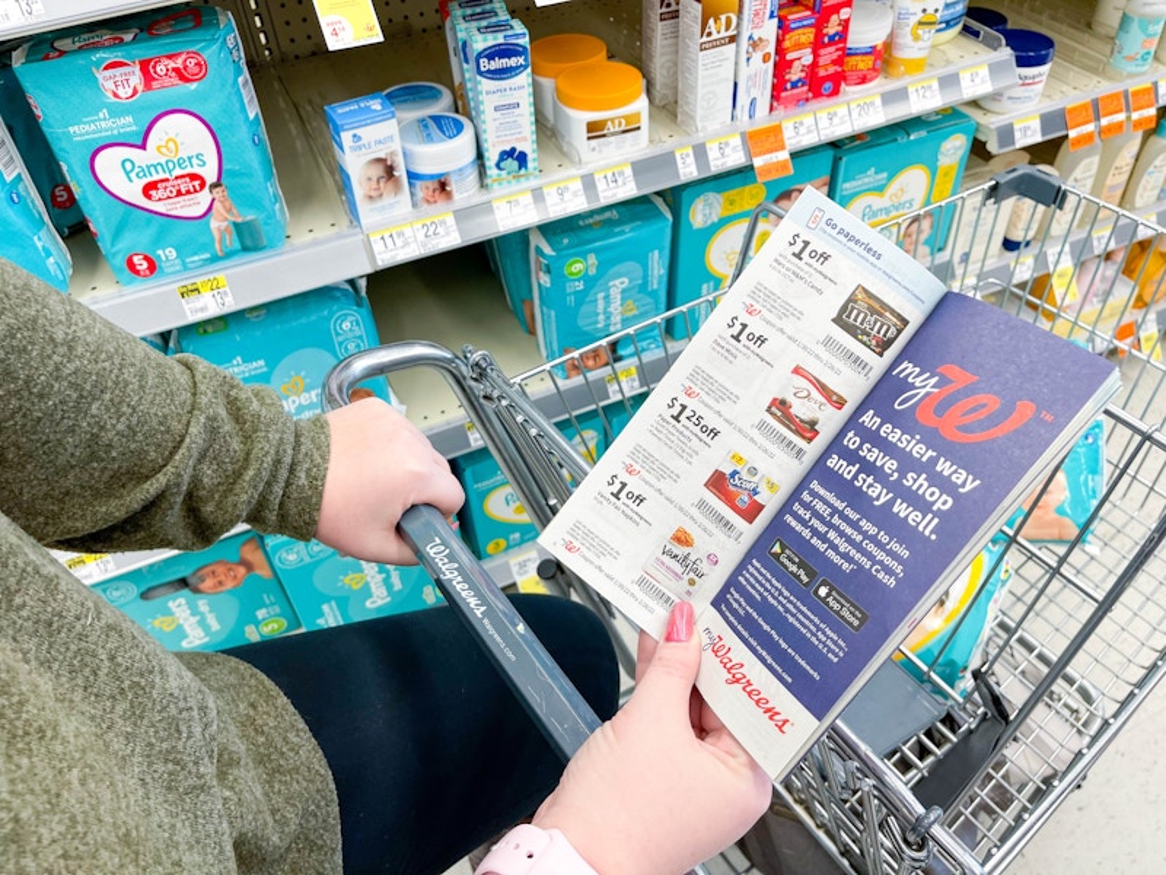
- I'd like the distance from the camera to the spot at pixel x=244, y=255. Roughly is fine.
- about 98 centimeters
- The spot at pixel x=349, y=430 closer than 50 centimeters to the lens?
- no
- At what distance from the camera does the white jar with blue lid at x=440, y=158 appear? Roughly is fine.
- about 99 centimeters
- Is distance camera to the coupon booklet smaller than 30 centimeters?
- no
- In terms of depth, which comes first from the camera: the spot at pixel x=159, y=718 or the spot at pixel x=429, y=203?
- the spot at pixel x=159, y=718
- What's the spatial distance between the coupon booklet at x=824, y=470 and the white jar with blue lid at x=440, y=158? Roughly is fine.
- about 50 centimeters
